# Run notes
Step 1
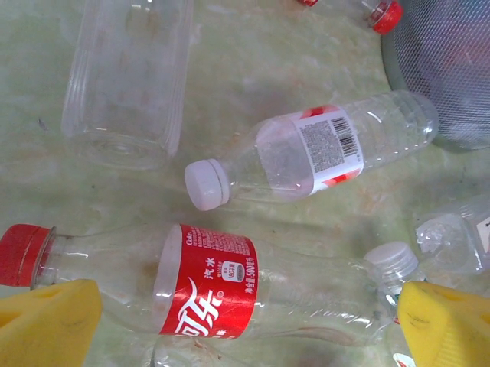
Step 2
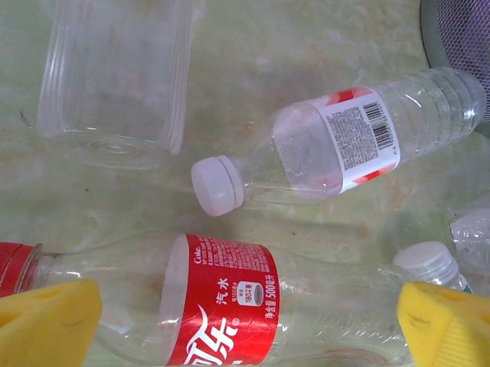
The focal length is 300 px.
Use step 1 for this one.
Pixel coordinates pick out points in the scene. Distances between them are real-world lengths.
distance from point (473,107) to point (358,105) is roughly 5.7in
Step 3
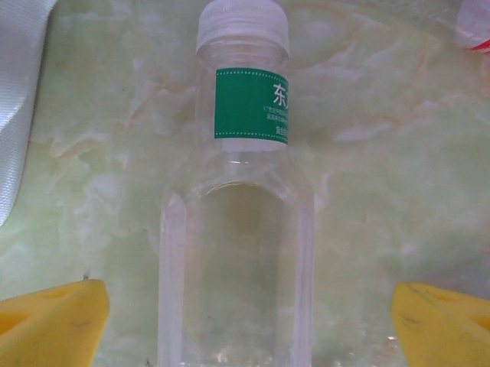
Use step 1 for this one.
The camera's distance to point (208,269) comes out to 6.2in.
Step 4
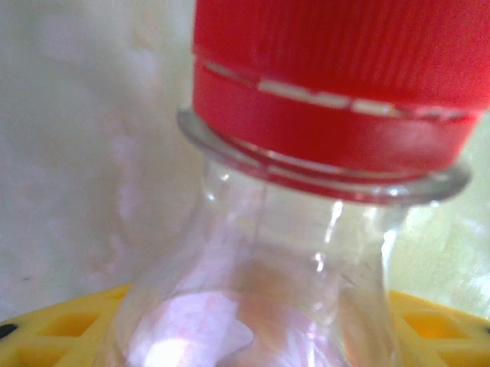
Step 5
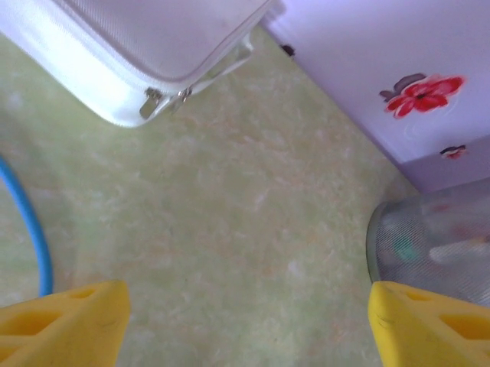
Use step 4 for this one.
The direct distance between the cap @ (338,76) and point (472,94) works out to 1.5in.
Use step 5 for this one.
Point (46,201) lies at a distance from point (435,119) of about 22.9in.
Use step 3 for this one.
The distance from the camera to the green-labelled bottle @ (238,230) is 6.5in.
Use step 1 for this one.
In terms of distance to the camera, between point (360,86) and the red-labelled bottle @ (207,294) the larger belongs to point (360,86).
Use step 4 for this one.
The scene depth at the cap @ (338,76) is 3.2in.
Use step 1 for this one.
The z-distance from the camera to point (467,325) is 2.6in.
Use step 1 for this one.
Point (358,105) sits 9.1in from the camera.
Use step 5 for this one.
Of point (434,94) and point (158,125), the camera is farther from point (434,94).
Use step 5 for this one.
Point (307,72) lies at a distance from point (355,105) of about 4.3in.
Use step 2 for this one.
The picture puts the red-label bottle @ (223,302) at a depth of 5.2in.
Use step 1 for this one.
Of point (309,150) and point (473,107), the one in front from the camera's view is point (309,150).
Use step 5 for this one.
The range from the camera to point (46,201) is 9.8in.
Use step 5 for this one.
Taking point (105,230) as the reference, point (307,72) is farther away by 9.7in.
